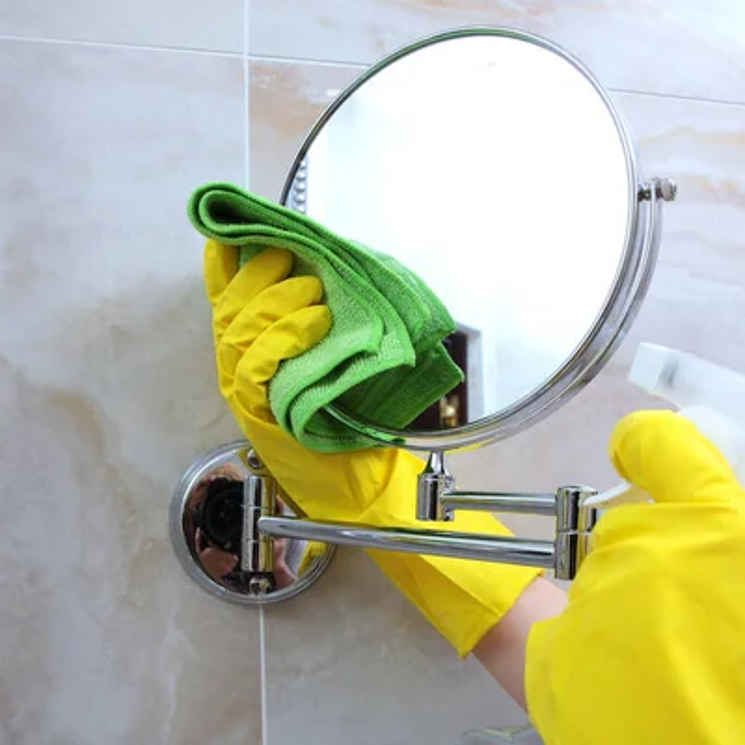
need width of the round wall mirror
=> 19.4 cm
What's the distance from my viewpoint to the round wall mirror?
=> 60.9 cm
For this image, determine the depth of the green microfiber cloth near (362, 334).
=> 56.3 cm
